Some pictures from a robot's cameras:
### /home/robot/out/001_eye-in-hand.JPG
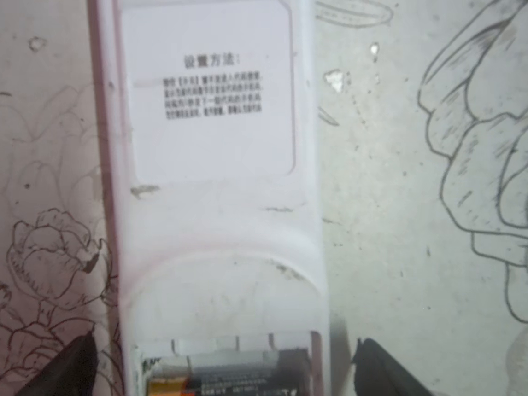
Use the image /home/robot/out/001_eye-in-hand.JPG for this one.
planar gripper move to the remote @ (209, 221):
Left 0.003 m; up 0.041 m.
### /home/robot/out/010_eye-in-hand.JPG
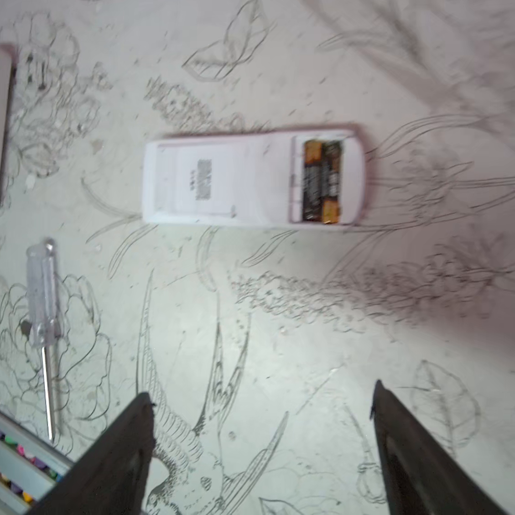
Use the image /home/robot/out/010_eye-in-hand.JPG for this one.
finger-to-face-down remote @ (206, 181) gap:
0.138 m.
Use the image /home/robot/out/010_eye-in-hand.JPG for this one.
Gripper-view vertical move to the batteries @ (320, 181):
Up.
